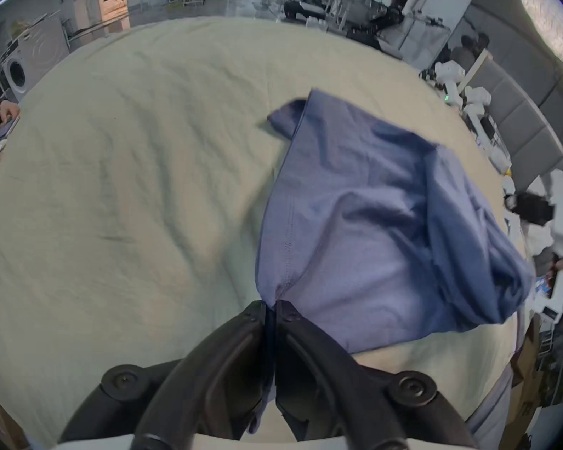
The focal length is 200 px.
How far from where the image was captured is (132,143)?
0.566 feet

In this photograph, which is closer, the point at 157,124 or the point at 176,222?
the point at 176,222

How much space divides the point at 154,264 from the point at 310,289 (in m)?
0.127

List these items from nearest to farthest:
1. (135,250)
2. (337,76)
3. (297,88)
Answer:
(135,250) < (297,88) < (337,76)

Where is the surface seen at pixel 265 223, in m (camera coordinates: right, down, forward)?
(-0.013, -0.001, 0.164)

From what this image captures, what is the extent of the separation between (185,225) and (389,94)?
48.3 centimetres

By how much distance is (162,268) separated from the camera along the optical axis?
0.455ft

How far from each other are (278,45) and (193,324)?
548mm

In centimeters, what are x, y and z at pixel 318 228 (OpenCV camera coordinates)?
(3.2, 0.3, 17.1)

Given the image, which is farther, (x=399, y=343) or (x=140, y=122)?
(x=140, y=122)

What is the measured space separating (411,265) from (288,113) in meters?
0.232

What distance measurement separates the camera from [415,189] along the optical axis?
226 millimetres

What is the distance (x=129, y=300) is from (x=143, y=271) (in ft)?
0.093

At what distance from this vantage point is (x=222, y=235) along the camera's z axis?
16.0 cm

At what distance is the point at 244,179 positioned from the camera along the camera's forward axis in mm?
183

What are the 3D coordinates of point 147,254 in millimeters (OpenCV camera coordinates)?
(-109, 25, 139)

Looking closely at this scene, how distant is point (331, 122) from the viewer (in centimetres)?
22.6

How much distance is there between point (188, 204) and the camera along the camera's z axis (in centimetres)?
16.3

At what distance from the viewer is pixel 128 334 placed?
0.112 meters

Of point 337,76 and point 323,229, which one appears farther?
point 337,76

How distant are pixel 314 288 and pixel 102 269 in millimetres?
183

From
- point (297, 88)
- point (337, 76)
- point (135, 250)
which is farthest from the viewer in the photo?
point (337, 76)

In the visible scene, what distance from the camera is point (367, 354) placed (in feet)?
0.488
